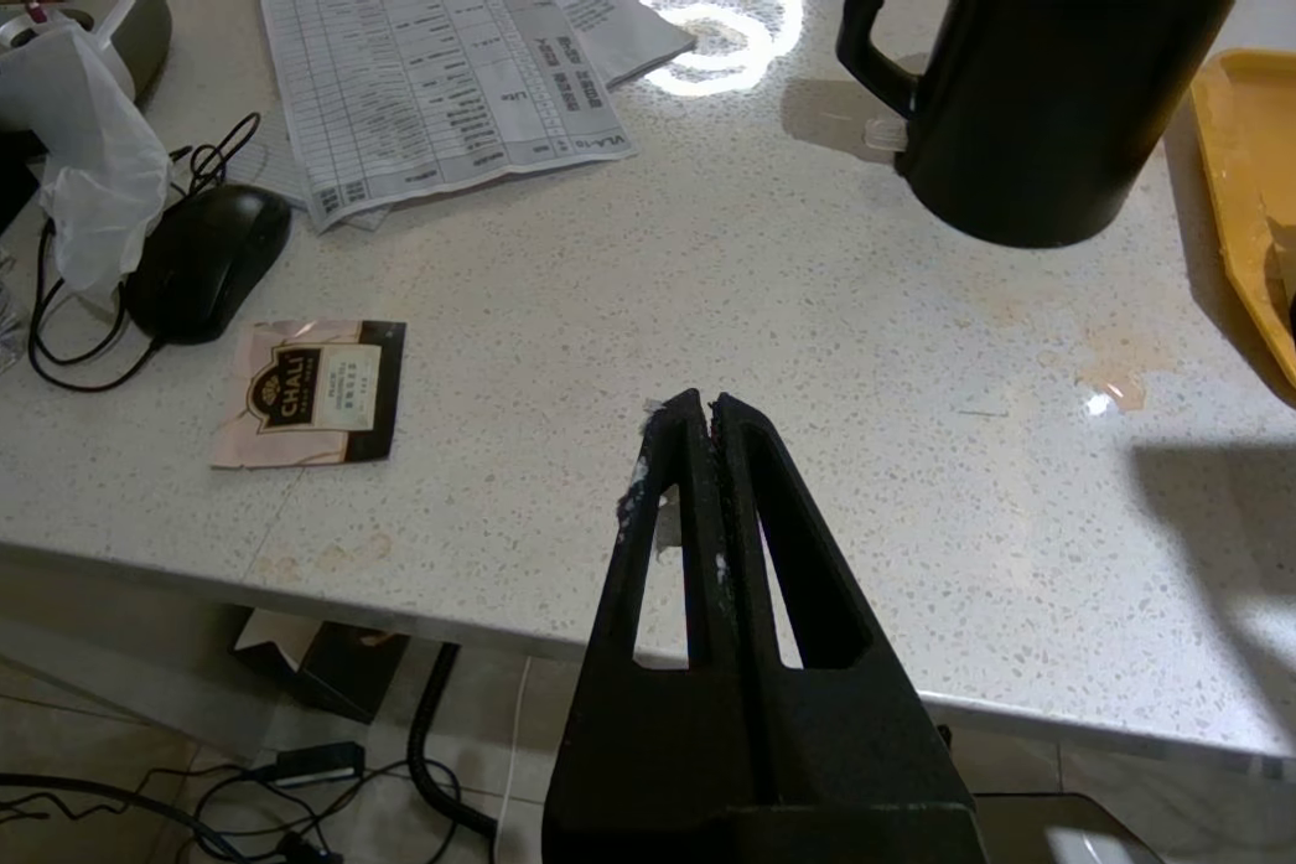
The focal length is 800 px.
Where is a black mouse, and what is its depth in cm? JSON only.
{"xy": [221, 233], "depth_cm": 44.2}
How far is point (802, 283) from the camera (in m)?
0.453
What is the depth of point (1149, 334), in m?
0.430
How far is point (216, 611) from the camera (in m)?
1.005
